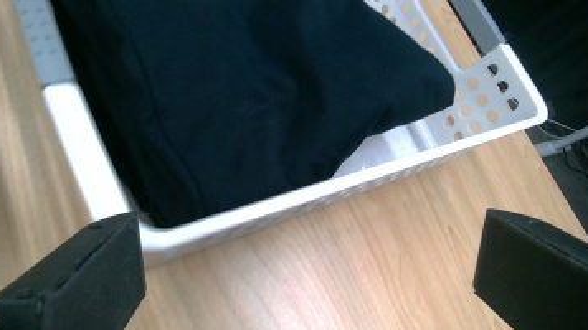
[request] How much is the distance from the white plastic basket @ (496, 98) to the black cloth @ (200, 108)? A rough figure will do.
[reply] 228 mm
